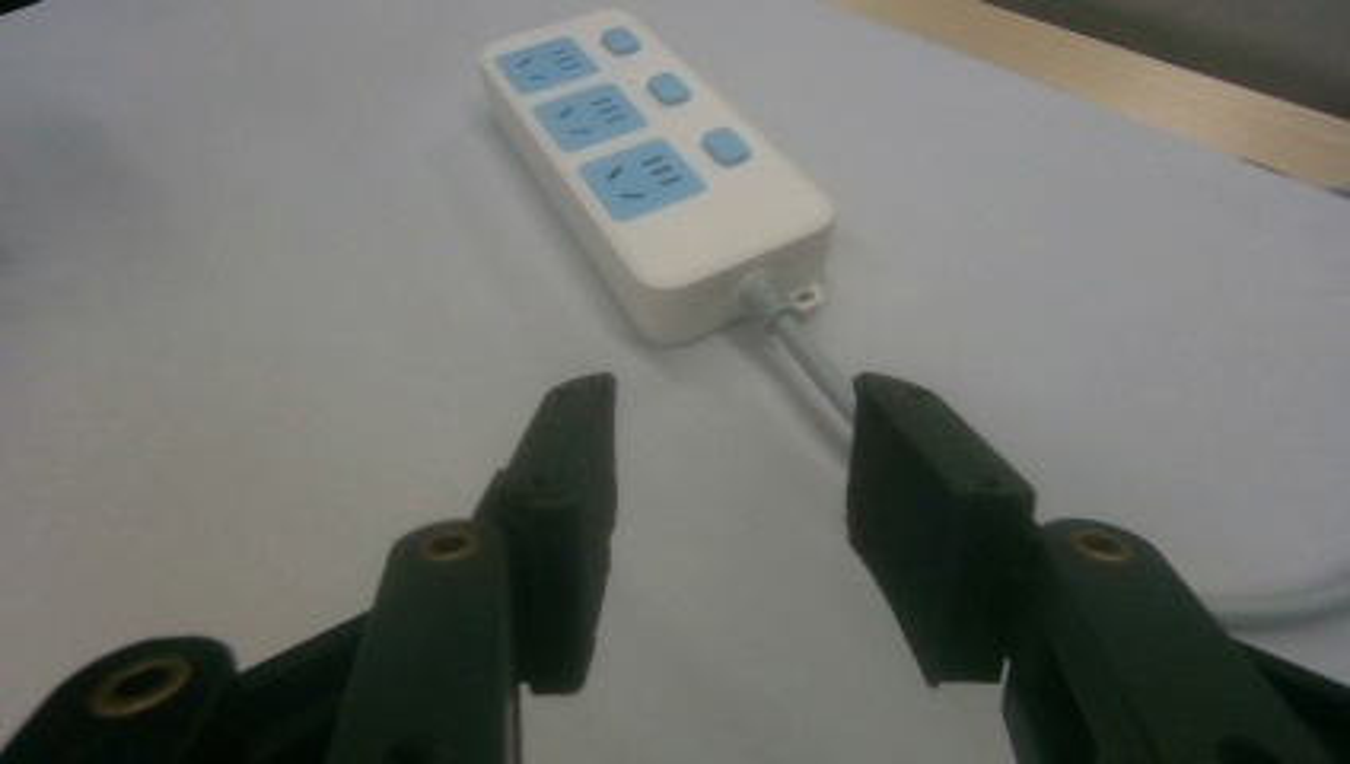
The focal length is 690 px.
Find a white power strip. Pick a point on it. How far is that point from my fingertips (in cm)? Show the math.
Where the fingertips would meet: pixel (728, 422), depth ~ 11.2 cm
White power strip: pixel (692, 208), depth ~ 22.4 cm
Forward = object depth - fingertip depth = 22.4 - 11.2 = 11.2 cm
Right of the fingertips ~ -0.3 cm
Down from the fingertips ~ -6.3 cm
Total distance = sqrt(forward**2 + right**2 + down**2) = sqrt(11.2**2 + (-0.3)**2 + (-6.3)**2) = 12.9 cm
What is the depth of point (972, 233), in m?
0.26
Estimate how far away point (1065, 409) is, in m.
0.21
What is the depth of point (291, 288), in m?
0.25
